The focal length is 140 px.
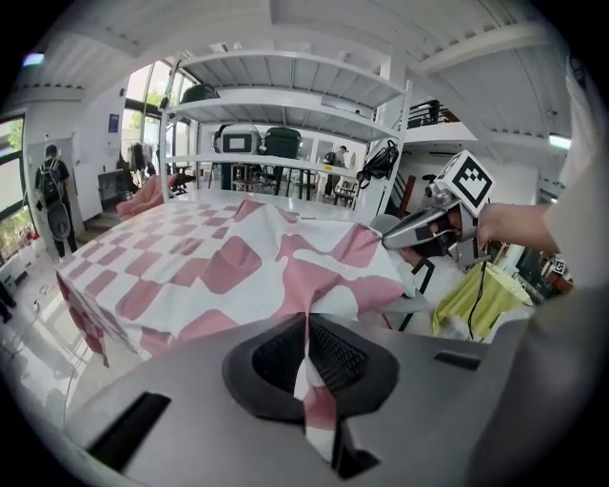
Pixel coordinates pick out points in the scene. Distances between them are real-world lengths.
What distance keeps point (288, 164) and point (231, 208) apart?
60.2cm

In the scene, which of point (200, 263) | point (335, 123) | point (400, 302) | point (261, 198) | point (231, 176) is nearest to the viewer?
point (200, 263)

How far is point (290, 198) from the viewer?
65.42 inches

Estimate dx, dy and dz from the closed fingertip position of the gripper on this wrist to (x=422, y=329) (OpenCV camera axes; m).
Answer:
(1.035, 0.719, 0.822)

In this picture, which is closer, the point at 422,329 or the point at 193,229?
the point at 193,229

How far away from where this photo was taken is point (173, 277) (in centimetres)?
21.4

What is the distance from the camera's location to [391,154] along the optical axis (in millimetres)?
927

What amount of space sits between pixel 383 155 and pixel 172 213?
1.40 meters

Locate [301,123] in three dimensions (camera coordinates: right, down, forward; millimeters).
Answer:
(-31, -1180, 1184)

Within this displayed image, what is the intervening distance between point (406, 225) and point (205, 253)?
1.351 ft

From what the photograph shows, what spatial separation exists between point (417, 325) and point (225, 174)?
128.98 inches

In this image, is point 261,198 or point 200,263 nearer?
point 200,263

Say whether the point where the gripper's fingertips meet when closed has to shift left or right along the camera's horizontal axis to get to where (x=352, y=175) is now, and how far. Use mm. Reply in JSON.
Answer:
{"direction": "right", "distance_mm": 378}

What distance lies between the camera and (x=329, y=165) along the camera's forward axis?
1.01 m

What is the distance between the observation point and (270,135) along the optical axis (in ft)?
3.08

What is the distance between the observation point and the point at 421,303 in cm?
65.4

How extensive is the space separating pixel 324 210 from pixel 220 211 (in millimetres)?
1068

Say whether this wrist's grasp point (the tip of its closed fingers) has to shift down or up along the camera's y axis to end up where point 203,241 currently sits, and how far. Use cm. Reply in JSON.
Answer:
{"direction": "up", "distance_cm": 5.6}

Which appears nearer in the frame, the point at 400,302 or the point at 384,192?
the point at 400,302

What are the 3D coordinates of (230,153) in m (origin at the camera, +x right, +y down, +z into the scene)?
(-0.577, -0.695, 0.951)

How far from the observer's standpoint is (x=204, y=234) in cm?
37.2

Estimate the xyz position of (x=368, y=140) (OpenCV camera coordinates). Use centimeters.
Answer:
(70.4, -111.6, 130.1)

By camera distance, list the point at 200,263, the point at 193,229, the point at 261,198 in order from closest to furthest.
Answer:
the point at 200,263
the point at 193,229
the point at 261,198

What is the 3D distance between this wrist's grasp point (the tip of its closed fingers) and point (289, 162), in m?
1.08

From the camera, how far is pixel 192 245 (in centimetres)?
31.3

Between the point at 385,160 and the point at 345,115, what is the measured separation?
45.7 centimetres

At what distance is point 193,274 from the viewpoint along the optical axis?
23.4 cm
